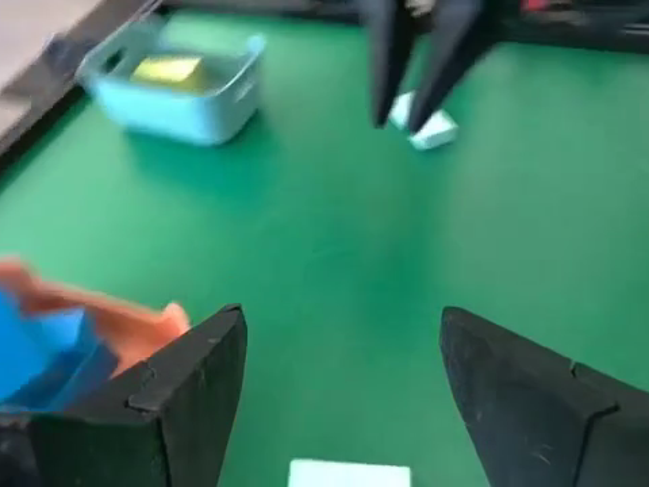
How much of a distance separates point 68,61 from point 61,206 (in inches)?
8.58

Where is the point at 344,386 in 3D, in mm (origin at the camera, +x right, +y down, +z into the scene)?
(11, 85, 259)

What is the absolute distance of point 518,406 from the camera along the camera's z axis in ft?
0.25

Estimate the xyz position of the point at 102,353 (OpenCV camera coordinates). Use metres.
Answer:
(-0.133, 0.066, 0.255)

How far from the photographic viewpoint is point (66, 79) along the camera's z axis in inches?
17.96

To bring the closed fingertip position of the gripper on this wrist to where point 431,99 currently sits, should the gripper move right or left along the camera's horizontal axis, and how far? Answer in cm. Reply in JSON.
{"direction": "right", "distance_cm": 4.8}

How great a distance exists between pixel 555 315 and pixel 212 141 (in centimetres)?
30.0

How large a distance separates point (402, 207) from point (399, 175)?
0.117ft

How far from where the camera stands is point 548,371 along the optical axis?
0.07 metres

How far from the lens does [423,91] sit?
217 mm

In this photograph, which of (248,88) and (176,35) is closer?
(248,88)

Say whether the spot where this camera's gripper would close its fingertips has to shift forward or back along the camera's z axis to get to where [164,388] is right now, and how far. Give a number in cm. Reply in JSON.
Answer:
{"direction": "back", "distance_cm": 4.6}

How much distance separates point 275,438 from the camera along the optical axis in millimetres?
243

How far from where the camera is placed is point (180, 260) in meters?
0.32

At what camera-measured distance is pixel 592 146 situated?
371 millimetres

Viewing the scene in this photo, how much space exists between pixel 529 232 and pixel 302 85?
0.26m

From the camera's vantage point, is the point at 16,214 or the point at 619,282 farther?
the point at 16,214

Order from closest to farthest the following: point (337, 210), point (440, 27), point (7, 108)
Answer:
point (440, 27) → point (337, 210) → point (7, 108)

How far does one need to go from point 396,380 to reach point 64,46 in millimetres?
497

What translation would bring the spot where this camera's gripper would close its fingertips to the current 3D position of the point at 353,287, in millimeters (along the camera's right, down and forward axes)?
(14, 10, 191)

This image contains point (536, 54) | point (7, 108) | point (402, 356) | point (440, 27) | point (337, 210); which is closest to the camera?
point (440, 27)

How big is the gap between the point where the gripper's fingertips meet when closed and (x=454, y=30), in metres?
0.16

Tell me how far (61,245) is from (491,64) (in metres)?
0.43

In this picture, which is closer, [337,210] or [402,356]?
[402,356]

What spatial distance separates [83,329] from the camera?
0.24 meters

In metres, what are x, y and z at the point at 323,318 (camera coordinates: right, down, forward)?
(-0.001, 0.049, 0.287)

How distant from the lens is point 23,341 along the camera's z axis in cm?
21.4
